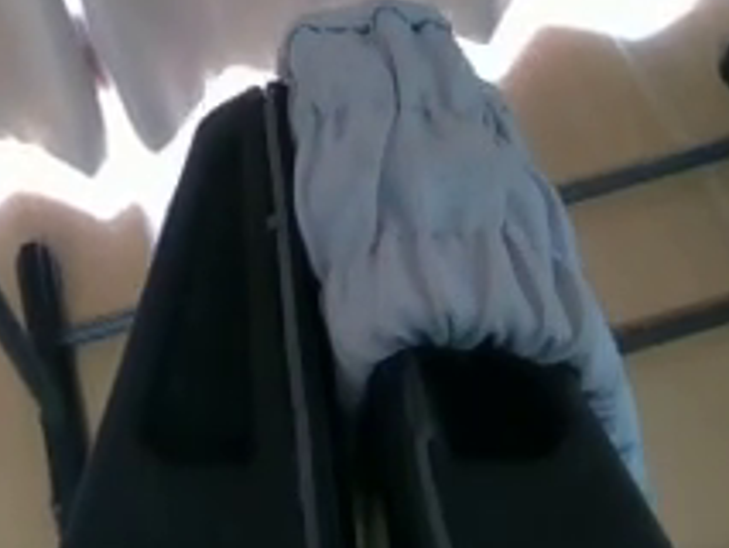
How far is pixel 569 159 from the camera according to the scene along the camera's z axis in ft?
3.699

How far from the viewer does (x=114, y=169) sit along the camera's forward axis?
1103mm

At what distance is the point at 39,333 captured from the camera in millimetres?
1000

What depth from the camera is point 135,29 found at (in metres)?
0.997

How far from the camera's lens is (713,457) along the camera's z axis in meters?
0.965

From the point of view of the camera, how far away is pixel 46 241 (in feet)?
3.539

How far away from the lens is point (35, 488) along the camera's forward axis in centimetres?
93.0

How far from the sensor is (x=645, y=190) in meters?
1.099
